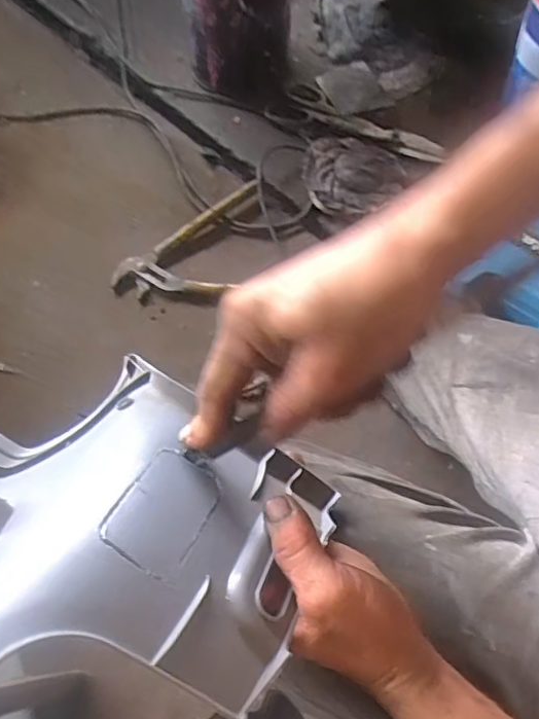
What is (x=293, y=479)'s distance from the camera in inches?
13.09

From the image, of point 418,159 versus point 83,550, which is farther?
point 418,159

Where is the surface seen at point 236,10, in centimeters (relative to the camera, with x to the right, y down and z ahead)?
(-3.9, -46.0, 87.6)

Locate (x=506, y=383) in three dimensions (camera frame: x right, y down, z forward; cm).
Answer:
(21.8, 2.3, 51.3)

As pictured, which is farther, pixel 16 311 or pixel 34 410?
pixel 16 311

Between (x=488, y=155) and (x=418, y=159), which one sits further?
(x=418, y=159)

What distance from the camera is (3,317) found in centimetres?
80.1

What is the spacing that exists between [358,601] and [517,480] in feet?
0.72

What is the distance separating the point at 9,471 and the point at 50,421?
41.9cm

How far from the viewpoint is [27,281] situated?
2.698 ft

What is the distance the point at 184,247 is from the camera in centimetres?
82.6

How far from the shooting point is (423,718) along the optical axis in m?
0.25

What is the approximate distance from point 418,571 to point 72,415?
521 mm

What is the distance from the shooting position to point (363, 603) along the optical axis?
0.26 meters

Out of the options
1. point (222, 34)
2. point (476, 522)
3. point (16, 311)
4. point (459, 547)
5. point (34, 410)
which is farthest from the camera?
point (222, 34)

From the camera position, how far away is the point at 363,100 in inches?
37.50

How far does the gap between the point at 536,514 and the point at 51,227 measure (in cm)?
73.5

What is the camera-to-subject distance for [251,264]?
2.665 feet

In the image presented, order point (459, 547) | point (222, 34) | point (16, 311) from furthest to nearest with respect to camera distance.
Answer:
point (222, 34), point (16, 311), point (459, 547)

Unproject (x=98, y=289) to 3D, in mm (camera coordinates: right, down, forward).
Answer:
(-225, -85, 822)

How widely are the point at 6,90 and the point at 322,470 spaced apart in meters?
0.94

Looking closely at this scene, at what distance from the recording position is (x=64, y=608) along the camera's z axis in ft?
0.71

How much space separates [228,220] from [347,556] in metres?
0.61
